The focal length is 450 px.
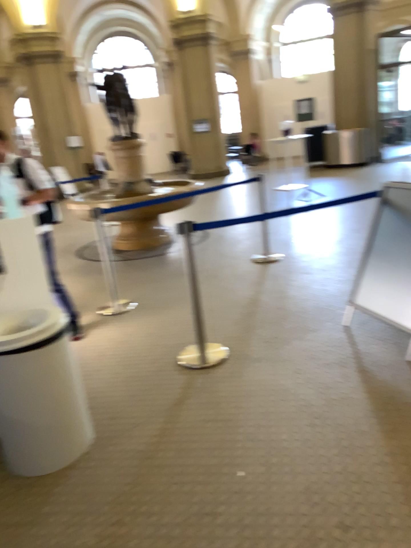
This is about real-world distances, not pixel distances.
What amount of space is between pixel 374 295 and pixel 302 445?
4.25ft

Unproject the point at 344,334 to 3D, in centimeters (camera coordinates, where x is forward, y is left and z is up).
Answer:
(321, -98, -44)

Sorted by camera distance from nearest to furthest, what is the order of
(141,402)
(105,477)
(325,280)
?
(105,477), (141,402), (325,280)

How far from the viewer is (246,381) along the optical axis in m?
2.78

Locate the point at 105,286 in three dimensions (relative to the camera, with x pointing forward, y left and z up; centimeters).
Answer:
(488, 110, -16)

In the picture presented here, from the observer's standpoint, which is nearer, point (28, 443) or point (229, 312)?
point (28, 443)

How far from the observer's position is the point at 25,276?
8.13 feet

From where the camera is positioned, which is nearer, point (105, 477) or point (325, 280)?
point (105, 477)

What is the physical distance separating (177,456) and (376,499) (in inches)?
35.8

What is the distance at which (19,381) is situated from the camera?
206cm

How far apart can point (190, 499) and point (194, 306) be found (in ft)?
3.98

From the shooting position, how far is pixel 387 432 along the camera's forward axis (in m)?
2.19

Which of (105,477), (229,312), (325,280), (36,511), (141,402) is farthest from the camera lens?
(325,280)

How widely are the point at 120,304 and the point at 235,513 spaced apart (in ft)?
8.95

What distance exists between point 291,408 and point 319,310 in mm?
1373

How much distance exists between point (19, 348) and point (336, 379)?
5.78 feet

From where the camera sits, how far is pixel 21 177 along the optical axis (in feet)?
11.7

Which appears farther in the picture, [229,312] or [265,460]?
[229,312]

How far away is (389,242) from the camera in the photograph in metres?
3.04

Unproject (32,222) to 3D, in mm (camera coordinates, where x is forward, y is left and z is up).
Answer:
(2551, 984, 281)

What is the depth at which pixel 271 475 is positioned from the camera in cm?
201

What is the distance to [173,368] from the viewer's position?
3043mm

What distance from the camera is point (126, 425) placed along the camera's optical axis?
2.48 metres
